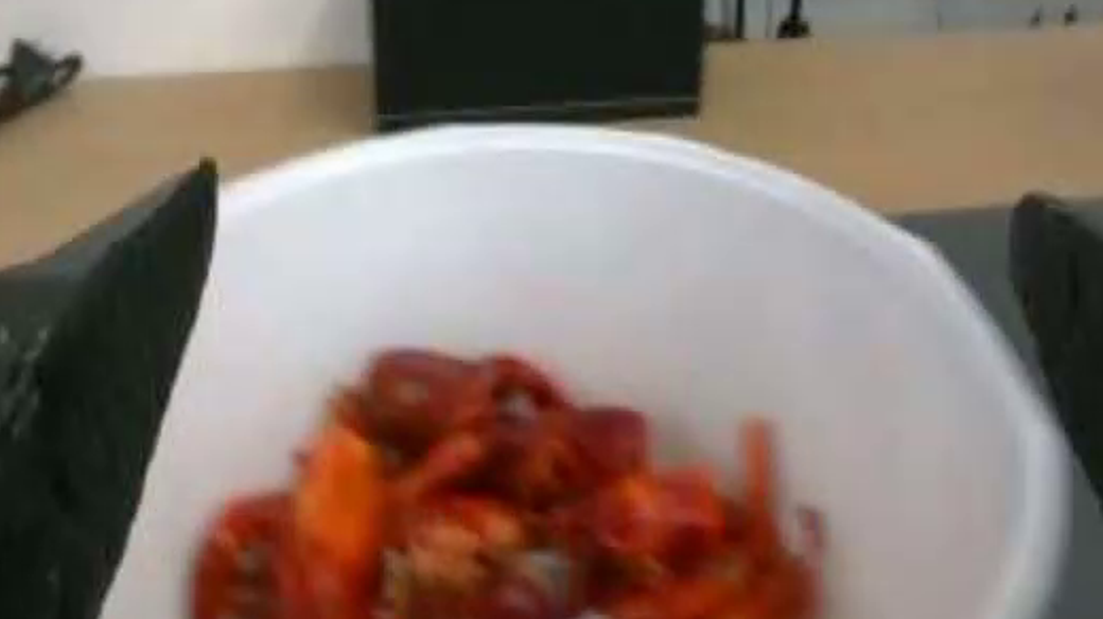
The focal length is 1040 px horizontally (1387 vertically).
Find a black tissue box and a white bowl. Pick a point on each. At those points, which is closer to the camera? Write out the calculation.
Black tissue box: at (554, 20), depth ~ 59.5 cm
White bowl: at (696, 285), depth ~ 31.6 cm
Compare the depths: 31.6 < 59.5
Closer: white bowl
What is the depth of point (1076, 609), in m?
0.306
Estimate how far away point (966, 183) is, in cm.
54.8
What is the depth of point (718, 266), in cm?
31.2
